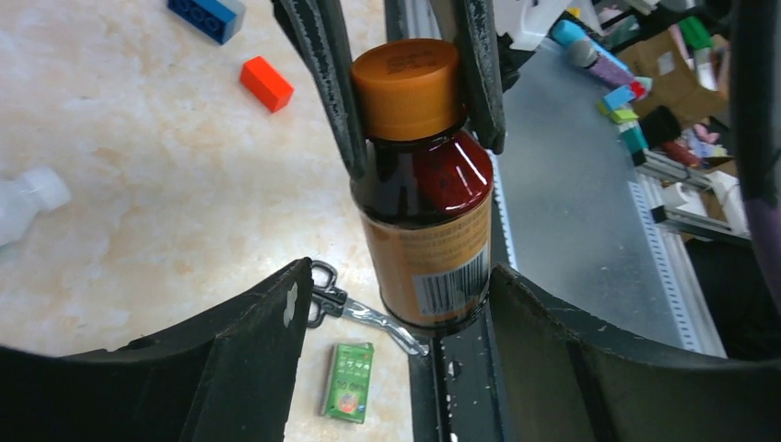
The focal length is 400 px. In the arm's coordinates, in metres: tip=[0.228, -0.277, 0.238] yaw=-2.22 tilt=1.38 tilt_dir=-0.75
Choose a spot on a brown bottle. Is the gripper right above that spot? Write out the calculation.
Brown bottle: pixel (421, 192)
Where the gripper would land: (396, 272)
Offset right in the image ≈ -0.017 m (measured parallel to the ground, though from here the point appears right of the landing spot)
Offset up in the image ≈ 0.004 m
Image right, in the arm's axes = (cos(yaw), sin(yaw)) = (cos(-2.22), sin(-2.22)) = (-0.605, -0.797)
Image up, in the arm's axes = (-sin(yaw), cos(yaw)) = (0.797, -0.605)
Move = offset right × image right + offset up × image up = -0.017 × (-0.605, -0.797) + 0.004 × (0.797, -0.605) = (0.013, 0.011) m
Goal = tip + move = (0.228, -0.277) + (0.013, 0.011) = (0.241, -0.266) m
Distance to move = √(0.013² + 0.011²) = 0.017 m
Lined up (within 0.02 m)? 0.017 < 0.02, so yes
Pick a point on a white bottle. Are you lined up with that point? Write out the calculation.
White bottle: pixel (36, 192)
Where the gripper would land: (396, 272)
Offset right in the image ≈ -0.179 m
Offset up in the image ≈ 0.087 m
Image right, in the arm's axes = (cos(yaw), sin(yaw)) = (cos(-2.22), sin(-2.22)) = (-0.605, -0.797)
Image up, in the arm's axes = (-sin(yaw), cos(yaw)) = (0.797, -0.605)
Move = offset right × image right + offset up × image up = -0.179 × (-0.605, -0.797) + 0.087 × (0.797, -0.605) = (0.178, 0.090) m
Goal = tip + move = (0.228, -0.277) + (0.178, 0.090) = (0.406, -0.187) m
Distance to move = √(0.178² + 0.090²) = 0.199 m
Lined up (within 0.02 m)? 0.199 ≥ 0.02, so no
